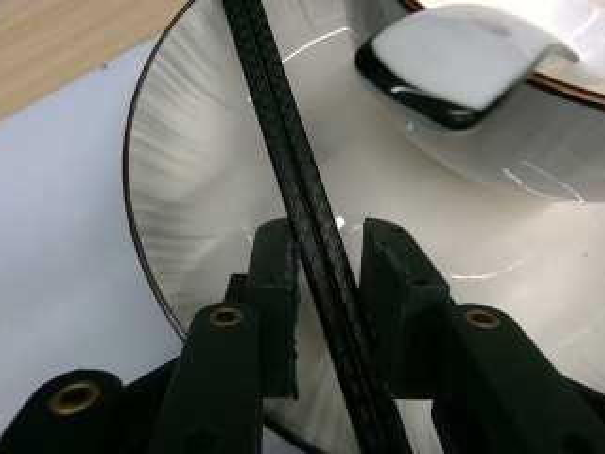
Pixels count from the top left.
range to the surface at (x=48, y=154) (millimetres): 148
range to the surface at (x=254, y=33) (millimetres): 106
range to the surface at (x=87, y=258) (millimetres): 134
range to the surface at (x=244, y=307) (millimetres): 69
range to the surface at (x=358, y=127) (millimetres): 144
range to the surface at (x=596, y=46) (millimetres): 124
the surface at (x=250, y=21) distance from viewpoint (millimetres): 107
